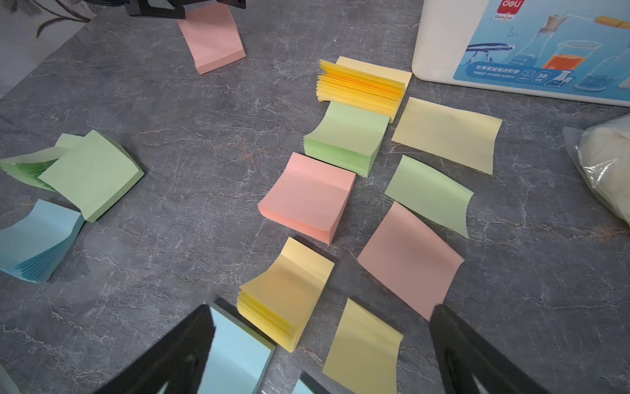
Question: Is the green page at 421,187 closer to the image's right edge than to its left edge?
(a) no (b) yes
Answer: (b)

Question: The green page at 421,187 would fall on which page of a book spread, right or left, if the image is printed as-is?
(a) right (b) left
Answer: (a)

